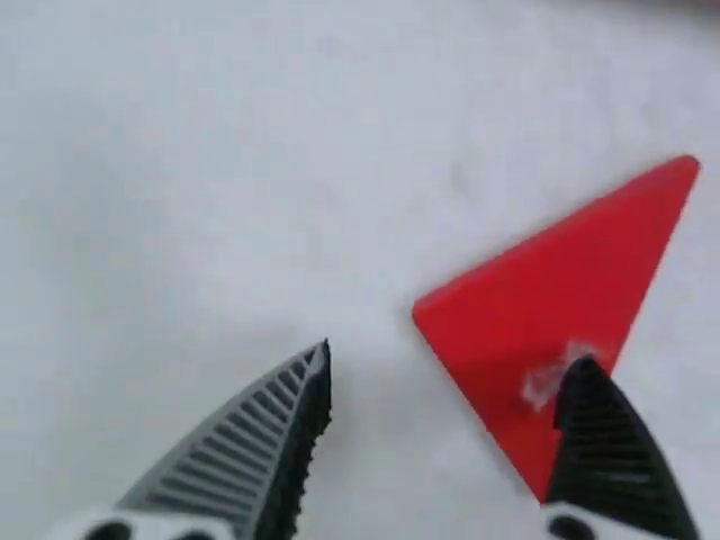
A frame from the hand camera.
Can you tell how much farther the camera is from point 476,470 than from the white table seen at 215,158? 2.2cm.
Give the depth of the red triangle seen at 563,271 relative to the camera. 11.5cm.
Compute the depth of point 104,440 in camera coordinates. 15.9cm.
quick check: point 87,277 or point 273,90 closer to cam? Point 273,90.
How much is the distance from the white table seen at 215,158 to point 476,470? 10.9cm.
